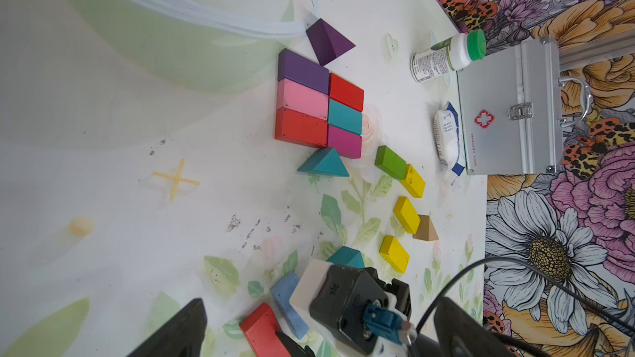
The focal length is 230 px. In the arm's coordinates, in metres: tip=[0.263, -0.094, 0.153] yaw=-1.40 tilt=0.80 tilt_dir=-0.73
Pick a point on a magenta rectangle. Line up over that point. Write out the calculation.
Magenta rectangle: at (345, 141)
Spot straight below the gripper: (219, 239)
Offset right in the picture ≈ 0.149 m
Offset up in the picture ≈ 0.096 m
Picture right, in the arm's axes = (cos(yaw), sin(yaw)) = (cos(-1.40), sin(-1.40)) = (0.170, -0.985)
Picture up, in the arm's axes = (-sin(yaw), cos(yaw)) = (0.985, 0.170)
Move = offset right · picture right + offset up · picture up = 0.149 · (0.170, -0.985) + 0.096 · (0.985, 0.170) = (0.120, -0.130) m
New position = tip + move = (0.263, -0.094) + (0.120, -0.130) = (0.383, -0.224) m
Length of the move = √(0.120² + (-0.130)²) = 0.177 m
Lined up already (within 0.02 m)? 0.177 ≥ 0.02, so no
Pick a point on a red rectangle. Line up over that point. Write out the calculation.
Red rectangle: at (299, 128)
Spot straight below the gripper: (219, 239)
Offset right in the picture ≈ 0.079 m
Offset up in the picture ≈ 0.102 m
Picture right, in the arm's axes = (cos(yaw), sin(yaw)) = (cos(-1.40), sin(-1.40)) = (0.170, -0.985)
Picture up, in the arm's axes = (-sin(yaw), cos(yaw)) = (0.985, 0.170)
Move = offset right · picture right + offset up · picture up = 0.079 · (0.170, -0.985) + 0.102 · (0.985, 0.170) = (0.114, -0.060) m
New position = tip + move = (0.263, -0.094) + (0.114, -0.060) = (0.377, -0.154) m
Length of the move = √(0.114² + (-0.060)²) = 0.129 m
Lined up already (within 0.02 m)? 0.129 ≥ 0.02, so no
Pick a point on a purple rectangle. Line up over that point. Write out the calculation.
Purple rectangle: at (296, 69)
Spot straight below the gripper: (219, 239)
Offset right in the picture ≈ 0.078 m
Offset up in the picture ≈ 0.162 m
Picture right, in the arm's axes = (cos(yaw), sin(yaw)) = (cos(-1.40), sin(-1.40)) = (0.170, -0.985)
Picture up, in the arm's axes = (-sin(yaw), cos(yaw)) = (0.985, 0.170)
Move = offset right · picture right + offset up · picture up = 0.078 · (0.170, -0.985) + 0.162 · (0.985, 0.170) = (0.173, -0.049) m
New position = tip + move = (0.263, -0.094) + (0.173, -0.049) = (0.436, -0.143) m
Length of the move = √(0.173² + (-0.049)²) = 0.180 m
Lined up already (within 0.02 m)? 0.180 ≥ 0.02, so no
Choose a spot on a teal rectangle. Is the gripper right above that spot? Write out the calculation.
Teal rectangle: at (345, 118)
Spot straight below the gripper: (219, 239)
Offset right in the picture ≈ 0.150 m
Offset up in the picture ≈ 0.123 m
Picture right, in the arm's axes = (cos(yaw), sin(yaw)) = (cos(-1.40), sin(-1.40)) = (0.170, -0.985)
Picture up, in the arm's axes = (-sin(yaw), cos(yaw)) = (0.985, 0.170)
Move = offset right · picture right + offset up · picture up = 0.150 · (0.170, -0.985) + 0.123 · (0.985, 0.170) = (0.147, -0.127) m
New position = tip + move = (0.263, -0.094) + (0.147, -0.127) = (0.410, -0.221) m
Length of the move = √(0.147² + (-0.127)²) = 0.194 m
Lined up (within 0.02 m)? 0.194 ≥ 0.02, so no
